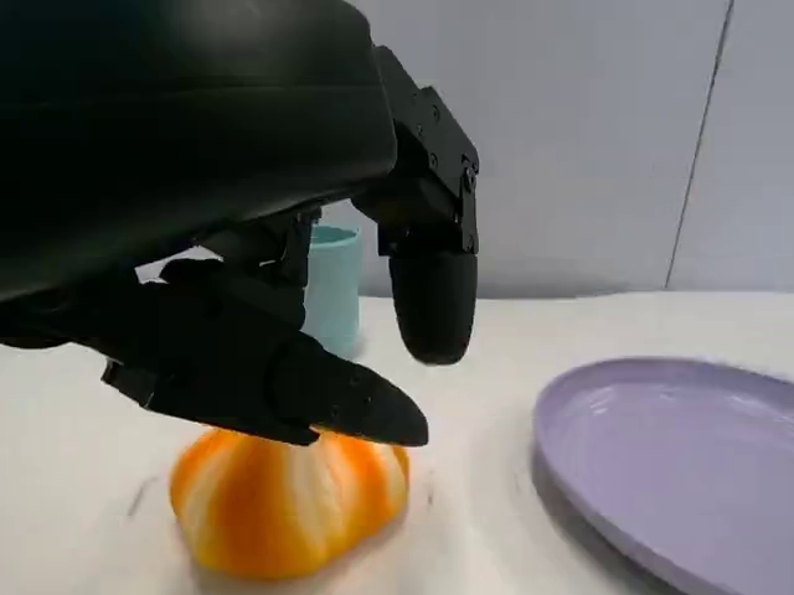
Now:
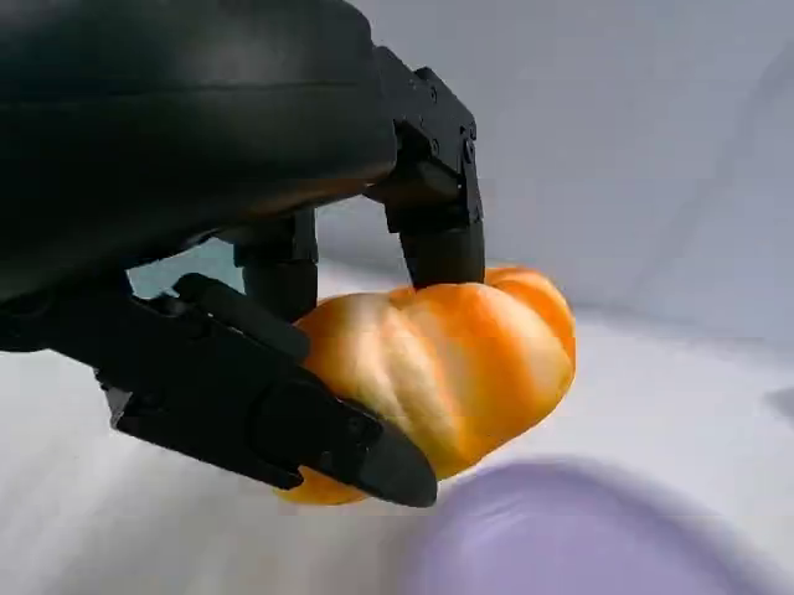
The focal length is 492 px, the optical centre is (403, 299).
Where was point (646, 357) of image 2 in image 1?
[691, 307]
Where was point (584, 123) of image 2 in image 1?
[577, 132]
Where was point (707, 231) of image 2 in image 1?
[707, 193]
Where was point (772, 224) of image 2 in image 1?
[760, 174]
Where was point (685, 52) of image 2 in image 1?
[637, 61]
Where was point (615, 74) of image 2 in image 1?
[589, 91]
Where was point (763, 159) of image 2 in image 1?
[730, 124]
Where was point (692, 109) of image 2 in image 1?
[658, 101]
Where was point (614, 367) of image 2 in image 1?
[664, 317]
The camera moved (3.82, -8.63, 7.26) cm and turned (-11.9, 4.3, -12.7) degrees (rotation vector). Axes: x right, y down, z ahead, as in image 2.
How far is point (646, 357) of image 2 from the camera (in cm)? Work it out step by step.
Same point in image 1: (691, 307)
Lens distortion: small
Corrected for the turn = (691, 307) rotated by (11.9, -4.3, 12.7) degrees = (648, 264)
Shift in y = 264 − 357 = -93 px
Pixels from centre = 264 − 299 = -35 px
Depth = (focal length × move down − pixels from centre × move ahead) ÷ shift = (492 × (-8.63) − (-35) × 7.26) ÷ (-93) = (-4245.96 − (-254.1)) ÷ (-93) = -3991.86 ÷ (-93) = 42.9 cm
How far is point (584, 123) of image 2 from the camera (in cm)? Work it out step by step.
Same point in image 1: (577, 132)
Lens distortion: small
Corrected for the turn = (577, 132) rotated by (11.9, -4.3, 12.7) degrees = (596, 58)
Shift in y = 58 − 123 = -65 px
Pixels from centre = 58 − 299 = -241 px
Depth = (focal length × move down − pixels from centre × move ahead) ÷ shift = (492 × (-8.63) − (-241) × 7.26) ÷ (-65) = (-4245.96 − (-1749.66)) ÷ (-65) = -2496.3 ÷ (-65) = 38.4 cm
